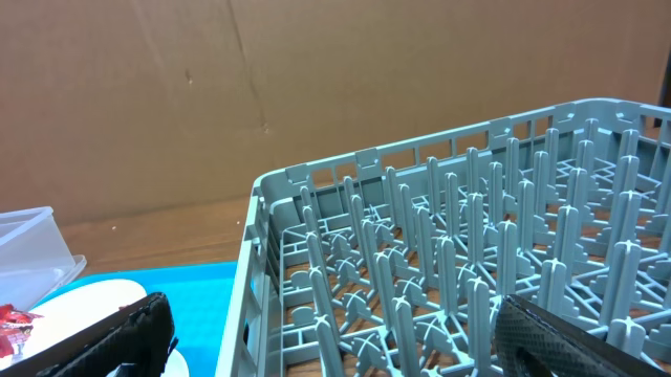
Determine the axial distance between the fingertips and the teal tray @ <196, 286>.
=> ~261 millimeters
In which direction and by how much should the end effector translate sideways to align with the teal tray @ <196, 286>?
=> Left: 172 millimeters
